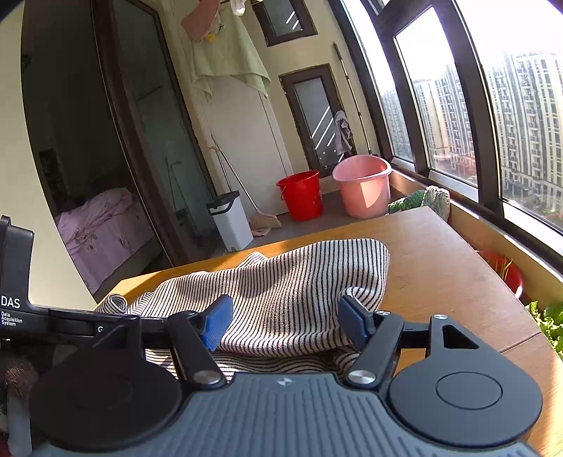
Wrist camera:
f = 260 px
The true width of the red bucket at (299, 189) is 0.28 metres.
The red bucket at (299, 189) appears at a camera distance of 1.92 metres.
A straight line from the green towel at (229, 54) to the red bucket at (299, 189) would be 1.18 metres long.
